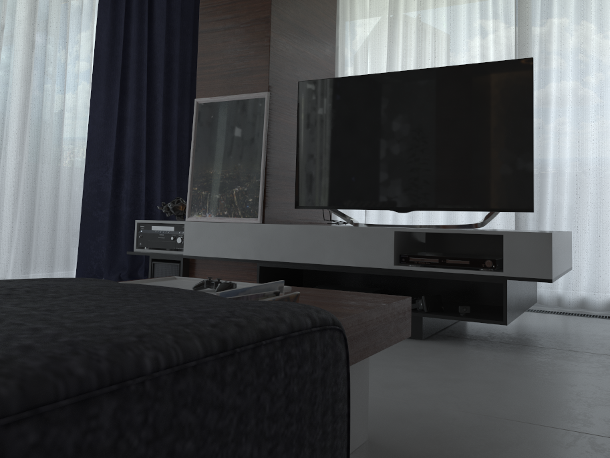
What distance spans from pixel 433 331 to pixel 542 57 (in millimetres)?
2073

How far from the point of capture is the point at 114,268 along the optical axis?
446 centimetres

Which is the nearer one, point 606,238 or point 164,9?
point 606,238

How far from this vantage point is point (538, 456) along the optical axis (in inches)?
55.5

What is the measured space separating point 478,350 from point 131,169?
303 cm

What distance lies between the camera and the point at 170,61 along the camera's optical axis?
4.84 metres

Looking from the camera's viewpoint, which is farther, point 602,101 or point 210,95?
point 602,101

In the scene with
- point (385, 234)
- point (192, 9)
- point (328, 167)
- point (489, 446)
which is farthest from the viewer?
point (192, 9)

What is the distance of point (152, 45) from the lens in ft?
15.2

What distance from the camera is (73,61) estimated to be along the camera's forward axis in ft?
13.3

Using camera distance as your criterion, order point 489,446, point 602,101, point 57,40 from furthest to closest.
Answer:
point 57,40 > point 602,101 > point 489,446

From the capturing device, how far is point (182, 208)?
3.72 m

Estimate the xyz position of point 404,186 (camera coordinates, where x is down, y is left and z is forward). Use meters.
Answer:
(-0.21, -0.49, 2.90)

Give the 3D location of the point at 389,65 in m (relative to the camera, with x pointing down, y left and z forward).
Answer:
(-1.22, -0.63, 4.31)

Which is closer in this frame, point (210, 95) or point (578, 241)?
point (210, 95)

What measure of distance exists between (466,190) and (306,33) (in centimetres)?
142

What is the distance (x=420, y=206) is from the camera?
2.87 m

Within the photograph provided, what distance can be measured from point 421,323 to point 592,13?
8.07 ft

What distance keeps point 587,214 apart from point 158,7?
3.55 metres

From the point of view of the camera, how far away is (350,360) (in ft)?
3.98

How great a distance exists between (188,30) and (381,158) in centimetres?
282

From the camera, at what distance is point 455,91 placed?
9.10 feet

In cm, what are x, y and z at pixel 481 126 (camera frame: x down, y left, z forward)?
(-48, -83, 272)
